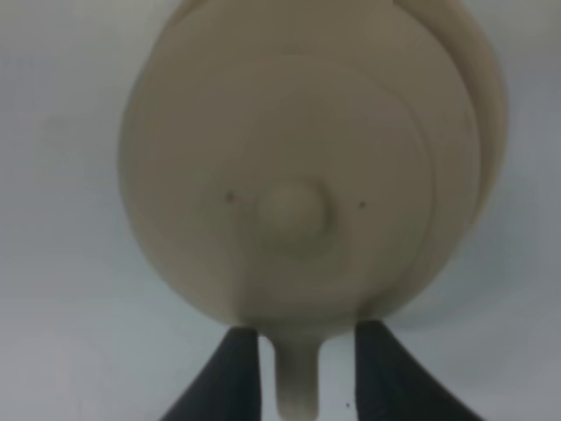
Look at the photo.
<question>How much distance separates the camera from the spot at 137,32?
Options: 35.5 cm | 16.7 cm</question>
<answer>16.7 cm</answer>
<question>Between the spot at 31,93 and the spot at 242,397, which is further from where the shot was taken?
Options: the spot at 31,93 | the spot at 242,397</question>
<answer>the spot at 31,93</answer>
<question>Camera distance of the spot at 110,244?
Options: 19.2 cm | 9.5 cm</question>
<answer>19.2 cm</answer>
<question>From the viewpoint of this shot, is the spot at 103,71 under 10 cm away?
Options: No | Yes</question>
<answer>No</answer>
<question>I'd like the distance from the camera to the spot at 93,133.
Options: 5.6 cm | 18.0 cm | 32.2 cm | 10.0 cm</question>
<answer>18.0 cm</answer>
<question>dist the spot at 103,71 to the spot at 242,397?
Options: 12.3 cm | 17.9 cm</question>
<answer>12.3 cm</answer>
